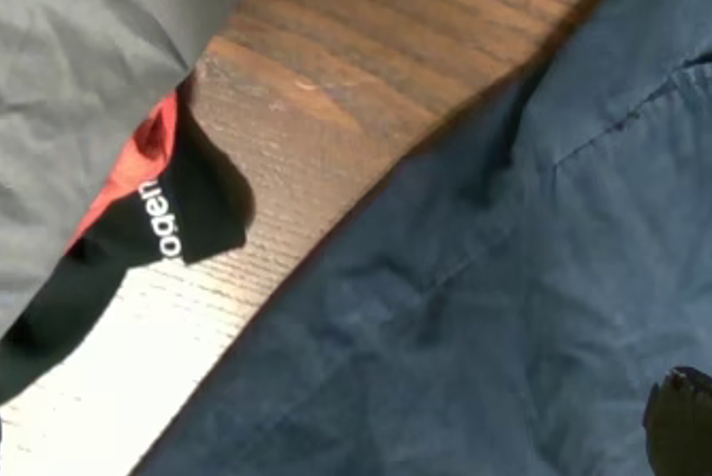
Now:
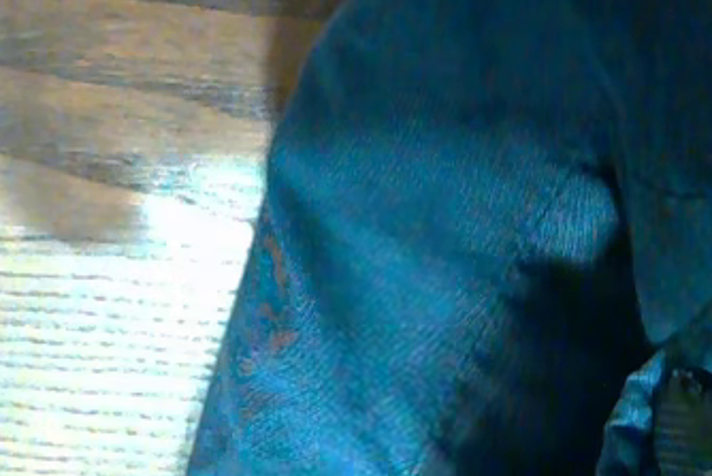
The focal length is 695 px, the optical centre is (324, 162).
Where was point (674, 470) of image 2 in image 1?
on the gripper
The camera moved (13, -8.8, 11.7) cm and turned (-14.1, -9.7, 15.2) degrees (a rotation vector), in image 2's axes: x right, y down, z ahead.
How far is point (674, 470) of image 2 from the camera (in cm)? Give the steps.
Match in image 1: it moves with the camera, so can't triangulate
Depth by eye: about 9.1 cm
